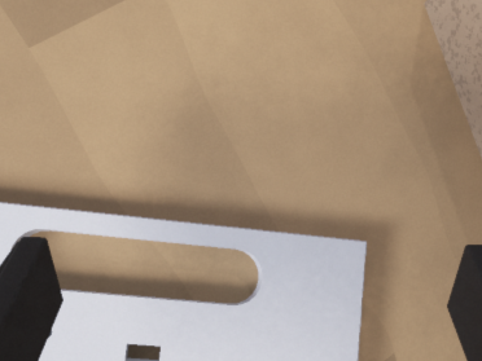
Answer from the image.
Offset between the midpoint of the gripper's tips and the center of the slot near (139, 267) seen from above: 3.1 cm
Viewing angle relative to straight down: 11 deg
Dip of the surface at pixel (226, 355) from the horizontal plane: 0 deg
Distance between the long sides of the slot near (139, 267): 2.1 cm
